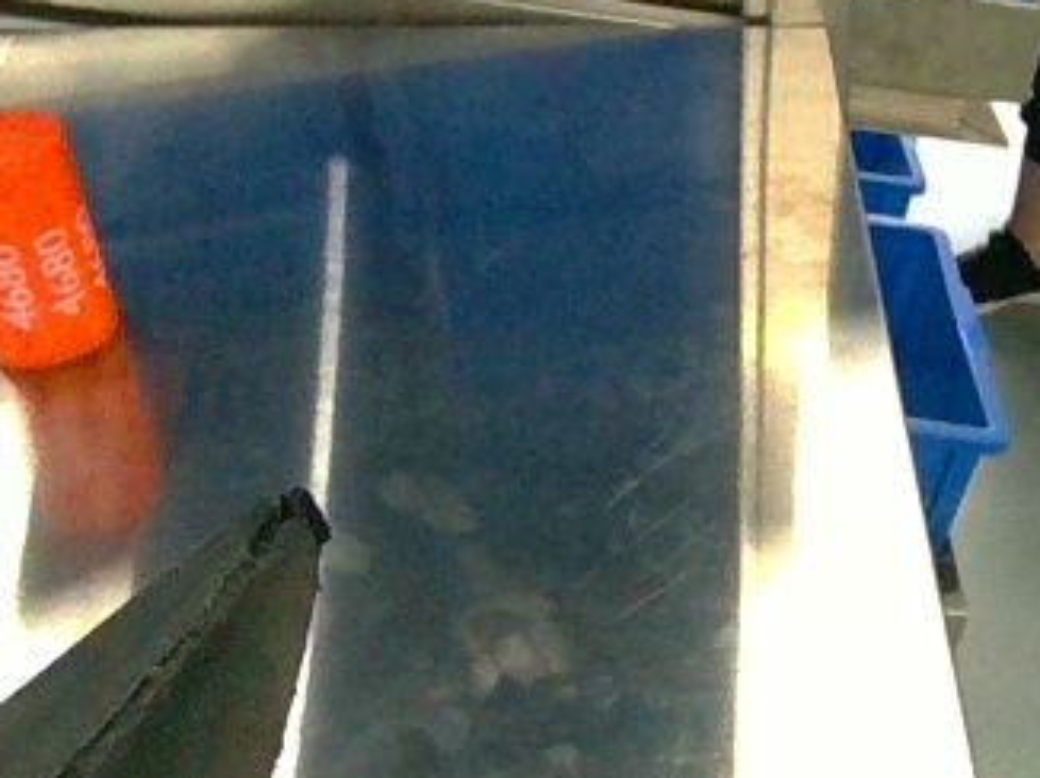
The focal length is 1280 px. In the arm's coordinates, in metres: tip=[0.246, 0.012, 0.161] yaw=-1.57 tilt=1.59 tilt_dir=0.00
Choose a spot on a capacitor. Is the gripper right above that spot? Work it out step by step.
Capacitor: at (23, 240)
Where the gripper would land: below the picture
Error right in the picture ≈ -0.249 m
Error up in the picture ≈ 0.303 m
Picture right, in the arm's axes = (cos(yaw), sin(yaw)) = (cos(-1.57), sin(-1.57)) = (0.001, -1.000)
Picture up, in the arm's axes = (-sin(yaw), cos(yaw)) = (1.000, 0.001)
Move = error right × picture right + error up × picture up = -0.249 × (0.001, -1.000) + 0.303 × (1.000, 0.001) = (0.303, 0.249) m
Goal = tip + move = (0.246, 0.012) + (0.303, 0.249) = (0.549, 0.261) m
Distance to move = √(0.303² + 0.249²) = 0.392 m
Lined up (within 0.02 m)? 0.392 ≥ 0.02, so no
